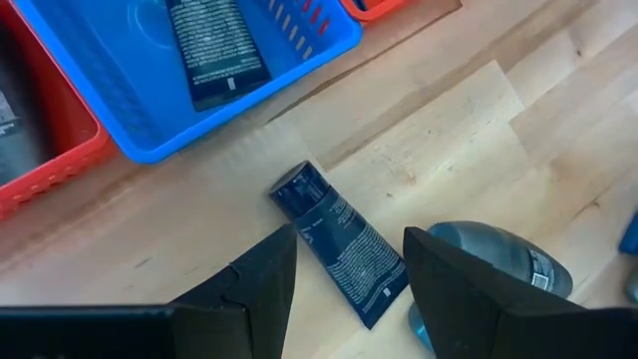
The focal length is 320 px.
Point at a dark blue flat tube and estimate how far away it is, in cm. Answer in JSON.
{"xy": [343, 244], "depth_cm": 17.4}
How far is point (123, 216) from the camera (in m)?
0.167
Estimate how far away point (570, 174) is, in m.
0.243
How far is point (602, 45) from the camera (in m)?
0.263
